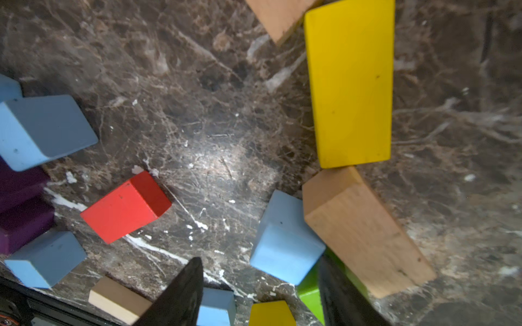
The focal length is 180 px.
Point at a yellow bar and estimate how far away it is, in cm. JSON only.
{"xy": [348, 27], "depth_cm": 6.7}
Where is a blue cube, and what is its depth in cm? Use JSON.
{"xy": [46, 129], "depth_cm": 9.8}
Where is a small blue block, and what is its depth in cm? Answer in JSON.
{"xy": [44, 260], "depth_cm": 14.8}
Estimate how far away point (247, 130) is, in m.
0.10
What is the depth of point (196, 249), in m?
0.15
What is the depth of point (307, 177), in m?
0.11
